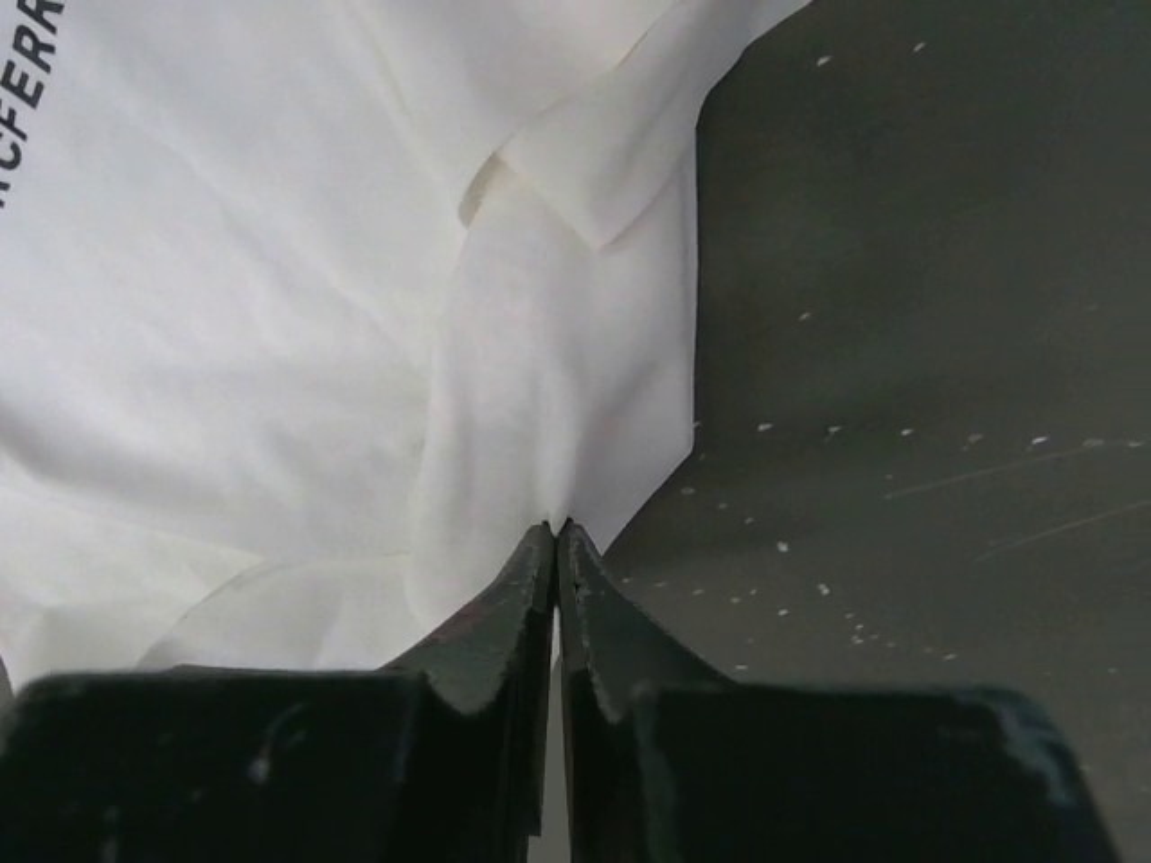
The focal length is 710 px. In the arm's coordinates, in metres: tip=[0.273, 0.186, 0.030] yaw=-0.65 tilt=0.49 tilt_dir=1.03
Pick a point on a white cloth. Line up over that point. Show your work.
White cloth: at (349, 259)
Going straight down, the gripper lands at: (562, 497)
Error right in the image ≈ -0.046 m
Error up in the image ≈ 0.053 m
Image right, in the arm's axes = (cos(yaw), sin(yaw)) = (cos(-0.65), sin(-0.65)) = (0.796, -0.605)
Image up, in the arm's axes = (-sin(yaw), cos(yaw)) = (0.605, 0.796)
Move = error right * image right + error up * image up = -0.046 * (0.796, -0.605) + 0.053 * (0.605, 0.796) = (-0.005, 0.070) m
Goal = tip + move = (0.273, 0.186) + (-0.005, 0.070) = (0.268, 0.256) m
Length of the move = sqrt((-0.005)^2 + 0.070^2) = 0.070 m
Lined up before moving (within 0.02 m)? 0.070 >= 0.02, so no
